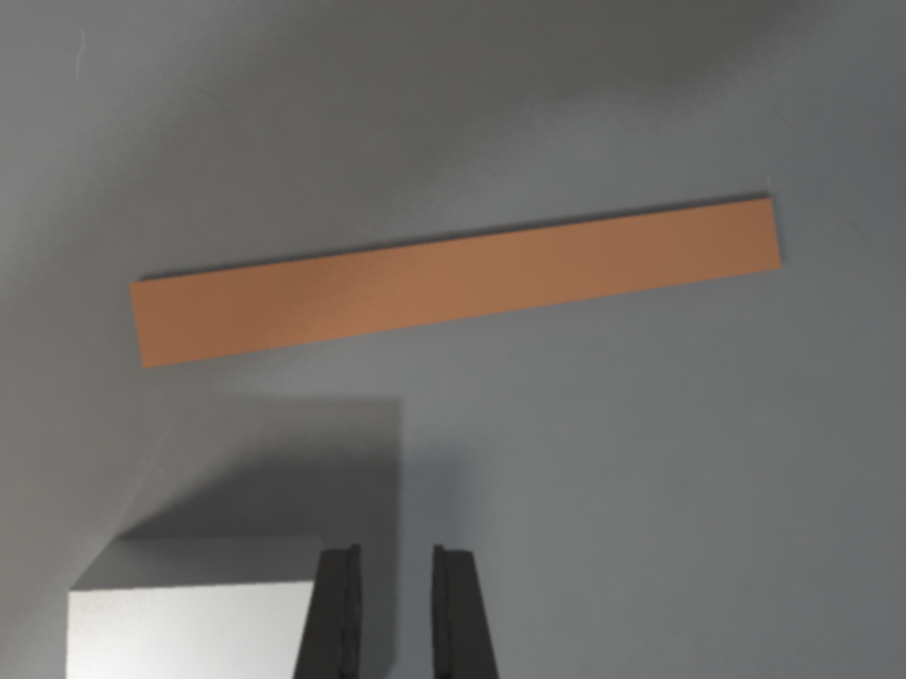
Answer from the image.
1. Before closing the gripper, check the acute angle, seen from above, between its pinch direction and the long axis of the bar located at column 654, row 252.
10°
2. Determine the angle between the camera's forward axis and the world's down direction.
16°
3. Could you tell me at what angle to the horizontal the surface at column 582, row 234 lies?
0°
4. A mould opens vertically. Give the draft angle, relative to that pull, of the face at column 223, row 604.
90°
